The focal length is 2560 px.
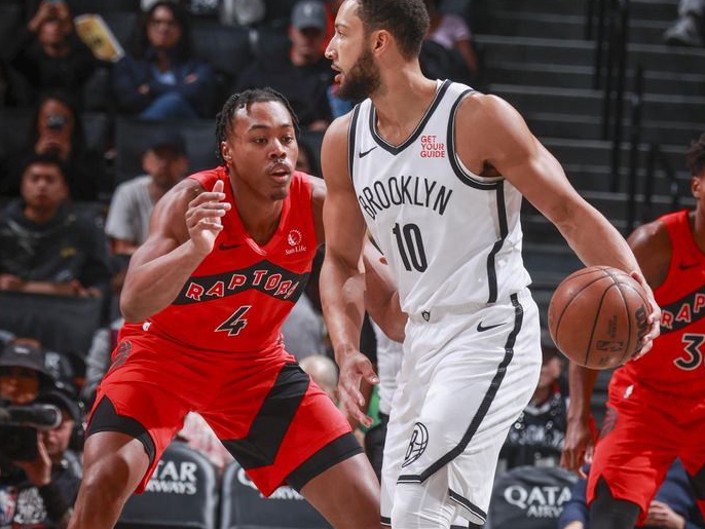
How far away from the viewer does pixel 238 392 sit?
30.2 ft

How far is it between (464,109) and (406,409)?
0.95m

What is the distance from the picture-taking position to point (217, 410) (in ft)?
30.3

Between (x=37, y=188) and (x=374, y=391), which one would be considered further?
(x=37, y=188)

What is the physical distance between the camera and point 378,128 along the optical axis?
813 cm

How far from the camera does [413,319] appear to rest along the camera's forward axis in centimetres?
807

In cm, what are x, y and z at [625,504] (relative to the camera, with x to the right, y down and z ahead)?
(107, 95, 1006)

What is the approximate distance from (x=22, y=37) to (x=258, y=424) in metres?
10.3

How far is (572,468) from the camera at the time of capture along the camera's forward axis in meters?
10.2

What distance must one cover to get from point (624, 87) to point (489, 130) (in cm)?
1115

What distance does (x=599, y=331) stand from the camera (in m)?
7.20

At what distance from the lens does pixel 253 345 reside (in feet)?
30.7

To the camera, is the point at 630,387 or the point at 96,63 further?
the point at 96,63

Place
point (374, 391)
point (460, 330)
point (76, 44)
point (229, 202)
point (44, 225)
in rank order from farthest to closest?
point (76, 44) > point (44, 225) > point (374, 391) > point (229, 202) > point (460, 330)

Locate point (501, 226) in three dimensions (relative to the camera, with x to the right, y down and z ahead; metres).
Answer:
(0.45, -0.12, 7.80)

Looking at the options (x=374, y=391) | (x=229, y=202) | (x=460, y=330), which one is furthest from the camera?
(x=374, y=391)

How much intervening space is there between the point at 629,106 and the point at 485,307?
12.2 meters

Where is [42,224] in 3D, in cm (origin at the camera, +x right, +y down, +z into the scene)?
(-193, -25, 1594)

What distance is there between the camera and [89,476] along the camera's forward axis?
8.38 m

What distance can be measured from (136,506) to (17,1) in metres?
8.78

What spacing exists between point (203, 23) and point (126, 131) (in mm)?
2614

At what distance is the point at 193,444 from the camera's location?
13.7m

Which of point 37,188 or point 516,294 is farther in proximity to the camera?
point 37,188
